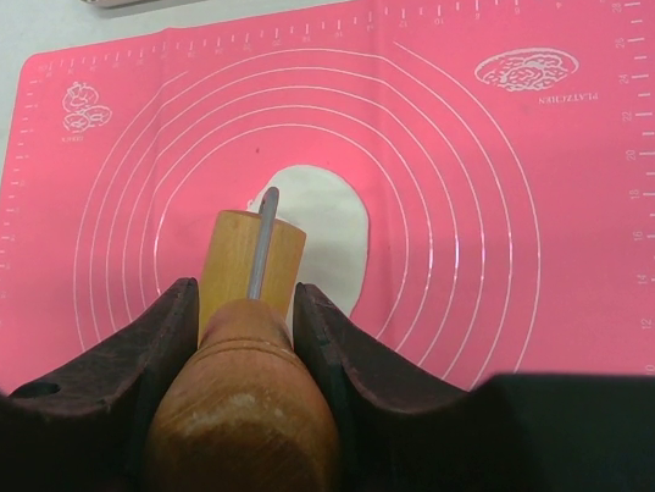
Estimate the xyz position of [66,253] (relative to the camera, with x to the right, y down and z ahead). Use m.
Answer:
(-0.168, 0.005, 0.322)

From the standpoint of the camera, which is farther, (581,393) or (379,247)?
(379,247)

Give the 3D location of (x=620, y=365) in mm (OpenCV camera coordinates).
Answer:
(125, 51, 247)

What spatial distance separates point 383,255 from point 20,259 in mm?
238

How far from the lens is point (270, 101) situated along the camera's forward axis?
12.19 inches

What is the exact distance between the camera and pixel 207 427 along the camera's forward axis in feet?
0.24

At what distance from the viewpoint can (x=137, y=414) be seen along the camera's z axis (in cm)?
7.5

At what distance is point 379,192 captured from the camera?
28.5 centimetres

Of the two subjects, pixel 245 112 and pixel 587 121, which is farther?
pixel 245 112

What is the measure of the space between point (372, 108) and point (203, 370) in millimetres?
236

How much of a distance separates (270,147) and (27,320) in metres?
0.19

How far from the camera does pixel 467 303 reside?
26.5 cm

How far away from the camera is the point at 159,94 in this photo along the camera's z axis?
1.080 feet

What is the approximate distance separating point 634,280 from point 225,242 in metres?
0.18

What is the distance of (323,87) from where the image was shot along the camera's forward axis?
0.996 feet

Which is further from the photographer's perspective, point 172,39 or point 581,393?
point 172,39

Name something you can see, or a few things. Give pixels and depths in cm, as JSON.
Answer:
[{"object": "mat", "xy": [523, 180], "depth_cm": 27.1}]

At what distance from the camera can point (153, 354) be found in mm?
89
